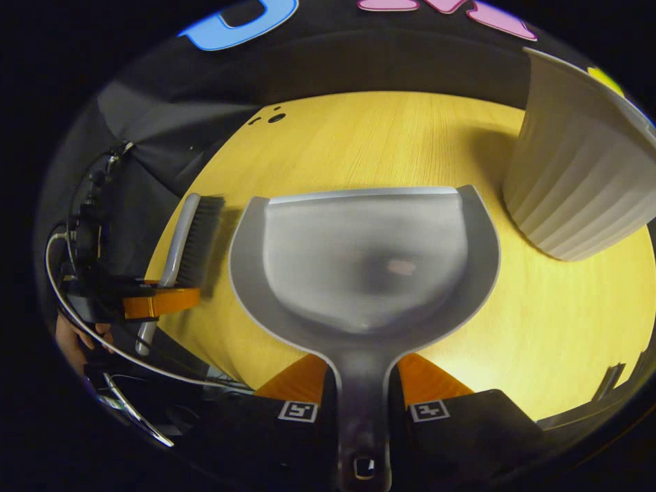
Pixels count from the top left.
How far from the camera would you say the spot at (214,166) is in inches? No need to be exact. 17
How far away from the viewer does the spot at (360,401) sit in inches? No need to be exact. 3
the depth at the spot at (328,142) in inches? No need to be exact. 14
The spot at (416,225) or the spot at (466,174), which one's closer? spot at (416,225)
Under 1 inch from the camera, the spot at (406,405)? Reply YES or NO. NO
